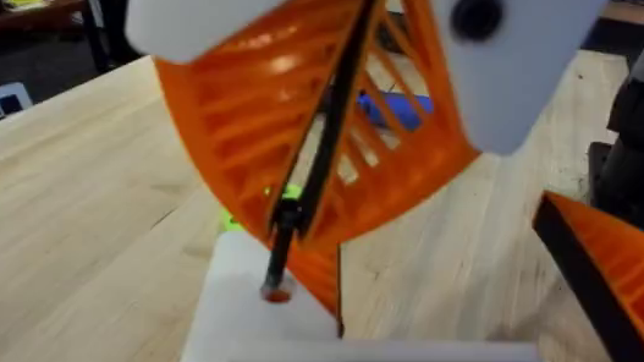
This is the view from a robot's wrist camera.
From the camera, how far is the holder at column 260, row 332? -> about 12.2 centimeters
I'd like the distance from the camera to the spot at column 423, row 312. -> about 34.5 centimeters
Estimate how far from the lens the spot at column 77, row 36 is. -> about 354.8 centimeters
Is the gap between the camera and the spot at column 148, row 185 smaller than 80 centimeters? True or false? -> true
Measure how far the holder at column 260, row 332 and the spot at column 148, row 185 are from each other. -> about 39.1 centimeters
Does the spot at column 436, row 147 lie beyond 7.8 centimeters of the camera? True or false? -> true
